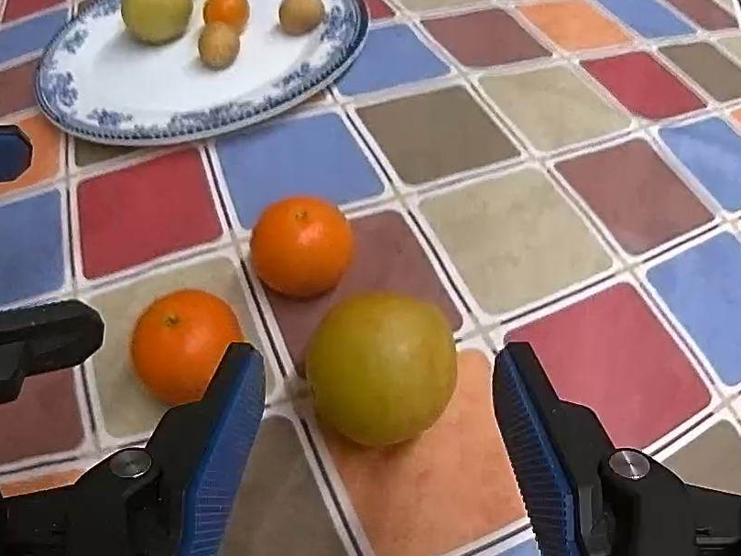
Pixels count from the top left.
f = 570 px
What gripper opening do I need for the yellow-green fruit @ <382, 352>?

4.6 cm

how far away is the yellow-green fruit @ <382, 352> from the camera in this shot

16.0 cm

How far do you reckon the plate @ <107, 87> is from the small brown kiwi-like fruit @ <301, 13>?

12.9 cm

